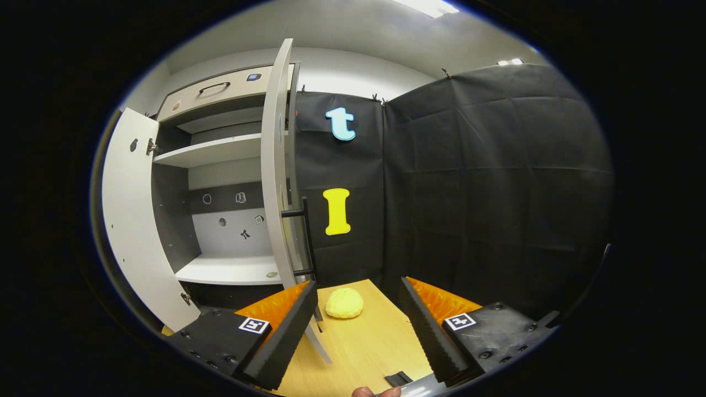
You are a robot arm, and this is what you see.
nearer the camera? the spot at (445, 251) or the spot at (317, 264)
spot at (445, 251)

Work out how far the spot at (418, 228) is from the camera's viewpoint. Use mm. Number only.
1011

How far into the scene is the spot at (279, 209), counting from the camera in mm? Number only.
190

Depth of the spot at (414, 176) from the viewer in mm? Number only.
1020

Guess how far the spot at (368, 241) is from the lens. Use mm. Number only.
1248

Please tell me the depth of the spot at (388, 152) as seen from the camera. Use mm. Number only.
1228

